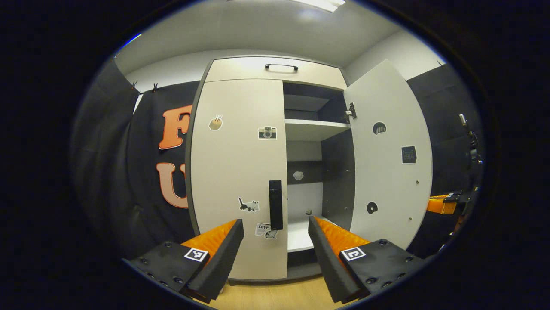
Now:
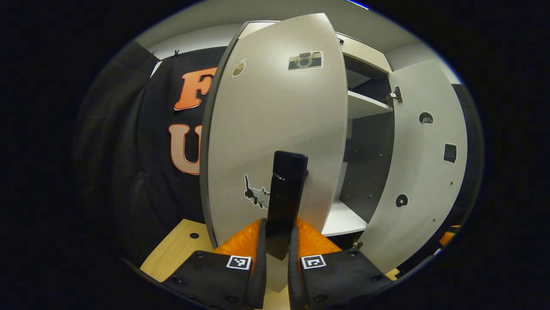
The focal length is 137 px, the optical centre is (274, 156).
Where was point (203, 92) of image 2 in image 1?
[184, 131]
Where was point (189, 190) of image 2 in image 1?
[182, 223]
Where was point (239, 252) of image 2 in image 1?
on the gripper
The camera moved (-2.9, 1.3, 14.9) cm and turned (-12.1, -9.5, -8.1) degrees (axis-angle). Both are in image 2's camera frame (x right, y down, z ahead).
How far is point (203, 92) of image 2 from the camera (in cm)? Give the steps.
Same point in image 1: (184, 131)
Lens distortion: too large to triangulate
Depth by eye ≈ 56.4 cm
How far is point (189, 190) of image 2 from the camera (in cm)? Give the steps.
Same point in image 1: (182, 223)
Lens distortion: too large to triangulate
Depth by eye ≈ 67.6 cm
